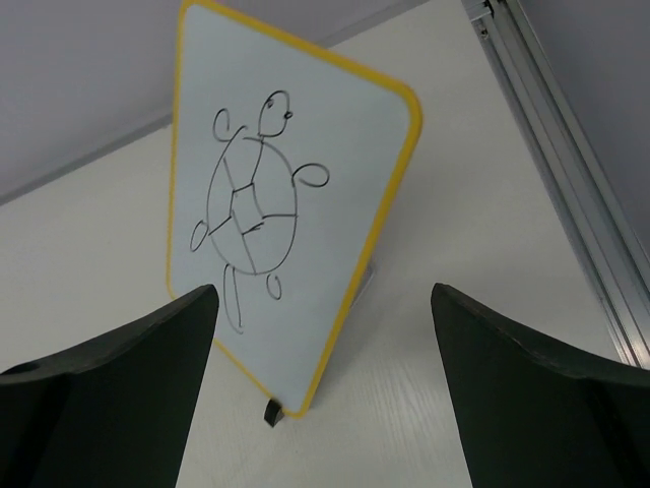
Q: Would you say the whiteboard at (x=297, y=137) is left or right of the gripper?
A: Left, no doubt.
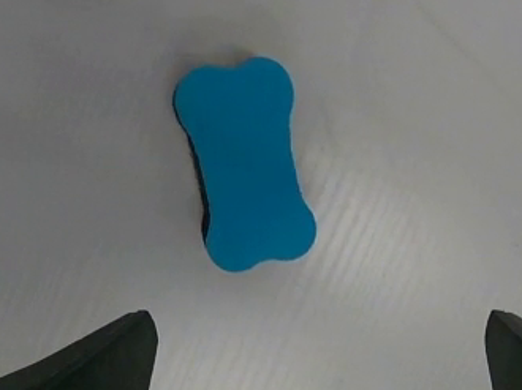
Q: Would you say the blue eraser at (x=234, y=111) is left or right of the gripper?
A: Left, no doubt.
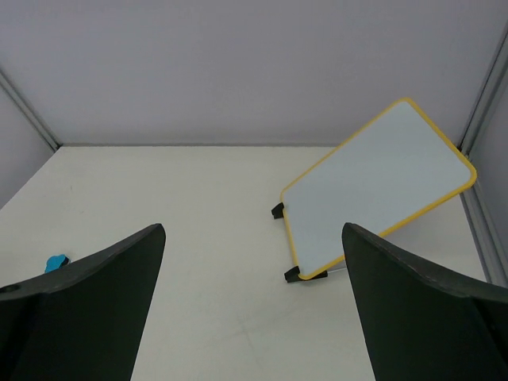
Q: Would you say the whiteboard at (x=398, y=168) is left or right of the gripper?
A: Right, no doubt.
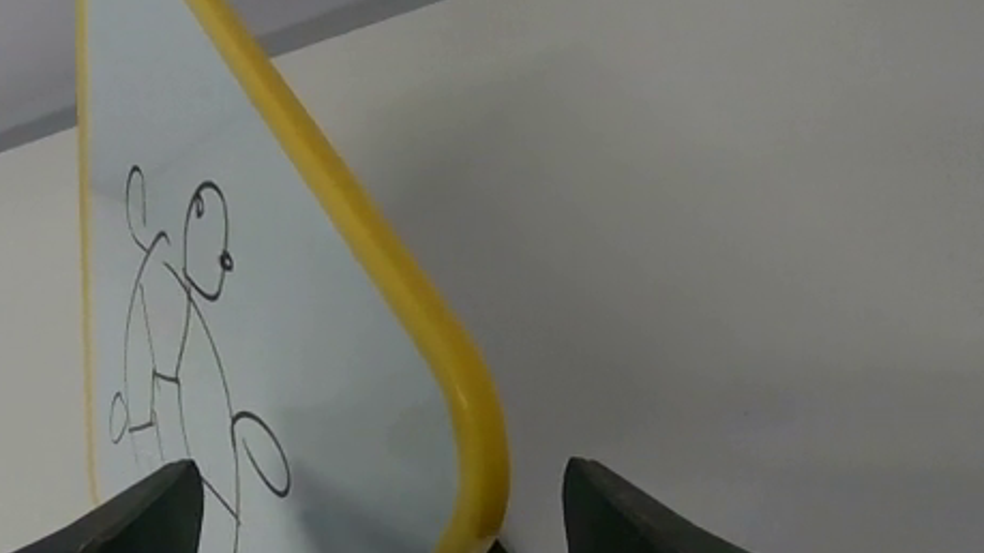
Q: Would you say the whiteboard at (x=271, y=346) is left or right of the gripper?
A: Left, no doubt.
